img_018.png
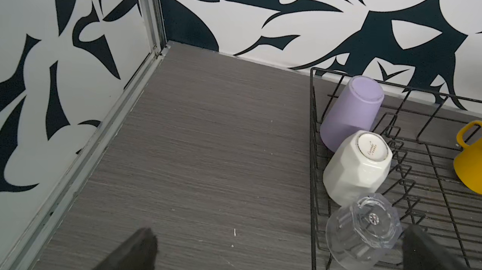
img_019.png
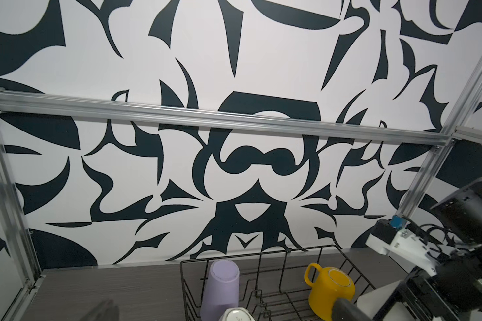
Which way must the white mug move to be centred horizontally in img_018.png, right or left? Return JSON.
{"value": "left"}
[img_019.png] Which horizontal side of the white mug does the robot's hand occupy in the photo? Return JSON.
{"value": "left"}
